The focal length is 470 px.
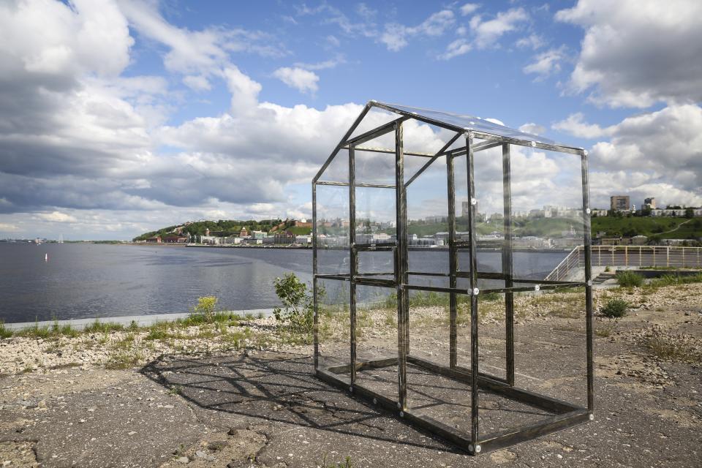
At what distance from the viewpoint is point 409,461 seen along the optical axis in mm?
4199

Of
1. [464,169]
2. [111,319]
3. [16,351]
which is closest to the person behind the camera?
[464,169]

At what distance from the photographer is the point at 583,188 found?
5.38 metres

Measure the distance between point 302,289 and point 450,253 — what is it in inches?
209

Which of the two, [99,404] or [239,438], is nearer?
[239,438]

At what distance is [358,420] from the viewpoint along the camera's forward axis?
17.3 feet

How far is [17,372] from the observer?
7477 mm

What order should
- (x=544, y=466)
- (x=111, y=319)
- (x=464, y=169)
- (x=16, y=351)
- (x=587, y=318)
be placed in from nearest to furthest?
(x=544, y=466)
(x=587, y=318)
(x=464, y=169)
(x=16, y=351)
(x=111, y=319)

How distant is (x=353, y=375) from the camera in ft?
20.7

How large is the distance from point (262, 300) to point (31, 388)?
25.4 metres

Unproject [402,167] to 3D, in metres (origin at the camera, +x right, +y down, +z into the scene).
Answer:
(0.60, -0.78, 5.45)

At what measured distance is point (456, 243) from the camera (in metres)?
6.78

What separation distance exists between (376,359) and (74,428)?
4263 mm

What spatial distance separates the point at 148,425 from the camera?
16.9 ft

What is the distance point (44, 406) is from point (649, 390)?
307 inches

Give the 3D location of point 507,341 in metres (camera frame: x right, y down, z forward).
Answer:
(2.10, 1.45, 6.26)

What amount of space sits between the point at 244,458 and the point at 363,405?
1914 mm

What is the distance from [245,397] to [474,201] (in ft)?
13.1

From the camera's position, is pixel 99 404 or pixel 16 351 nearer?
pixel 99 404

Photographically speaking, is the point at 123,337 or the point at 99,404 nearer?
the point at 99,404

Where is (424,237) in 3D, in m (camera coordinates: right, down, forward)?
(1.06, 0.05, 6.73)

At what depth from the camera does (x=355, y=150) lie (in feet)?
21.3

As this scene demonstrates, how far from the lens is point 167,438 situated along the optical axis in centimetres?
480
